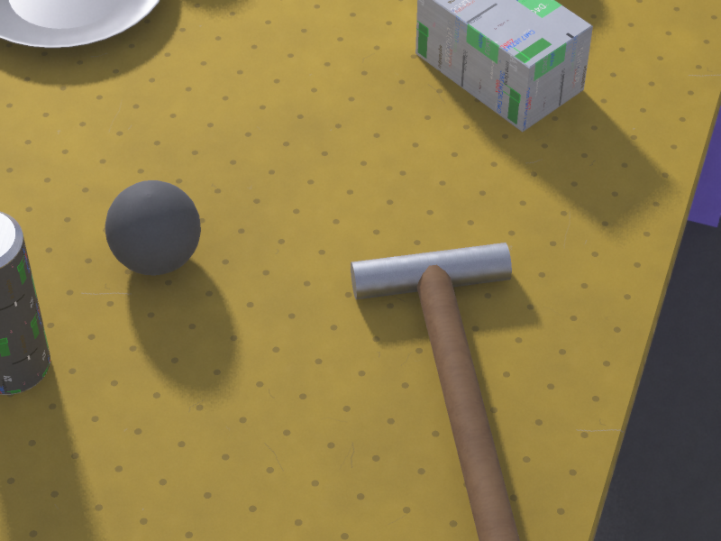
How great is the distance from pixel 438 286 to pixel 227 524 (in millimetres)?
224

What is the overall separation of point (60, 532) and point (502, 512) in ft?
0.912

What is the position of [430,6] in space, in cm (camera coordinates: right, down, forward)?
(5.4, -20.2, 130.5)

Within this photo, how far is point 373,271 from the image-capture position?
1.178 m

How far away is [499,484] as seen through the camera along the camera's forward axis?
1069 millimetres

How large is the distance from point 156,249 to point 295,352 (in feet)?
0.388

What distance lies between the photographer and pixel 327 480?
1099mm

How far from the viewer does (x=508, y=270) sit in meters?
1.189

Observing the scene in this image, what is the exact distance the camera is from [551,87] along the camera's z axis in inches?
50.80

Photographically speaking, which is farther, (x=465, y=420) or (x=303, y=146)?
(x=303, y=146)

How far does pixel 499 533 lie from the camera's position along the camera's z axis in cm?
104.4

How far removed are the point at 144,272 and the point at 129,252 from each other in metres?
0.022

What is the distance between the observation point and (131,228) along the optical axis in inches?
45.75

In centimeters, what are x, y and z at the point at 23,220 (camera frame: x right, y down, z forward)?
(-24.6, -3.7, 124.2)

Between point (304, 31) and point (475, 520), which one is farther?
point (304, 31)

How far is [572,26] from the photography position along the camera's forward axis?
4.195 feet

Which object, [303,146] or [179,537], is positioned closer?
[179,537]
